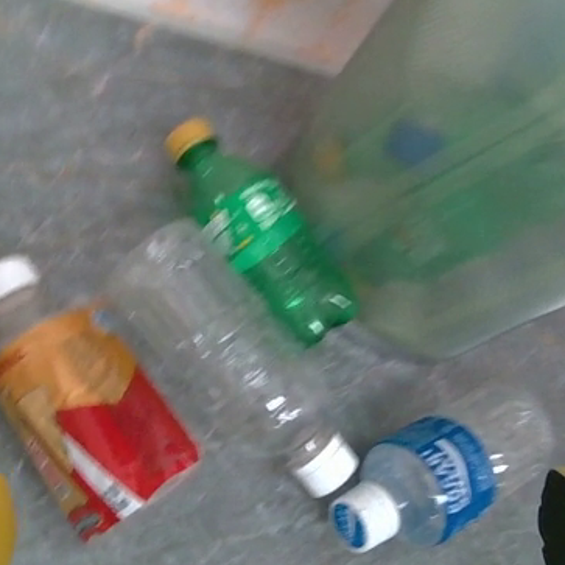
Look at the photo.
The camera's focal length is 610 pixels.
Suppose the green bottle at 266,237 was accidentally set down in the blue-labelled bottle at 447,470's spot. To return it, should it go right or left in this view?
=> Left
Which way should the red-labelled bottle at 80,407 slide to reach the farther side edge of the photo, left or right?
=> Right
Suppose a check flags an error unless the red-labelled bottle at 80,407 sits right of the gripper from the camera's view. Would the check pass?
=> No
The blue-labelled bottle at 447,470 sits toward which compass direction, east or west, if this photo was taken with the camera level and looking south?
=> West
For someone looking through this camera's viewfinder, is the bin at 506,134 on their left or right?
=> Right
Turning the photo upside down by spinning it 180 degrees, on which side would the bin at 506,134 appear, right or left?
=> Left
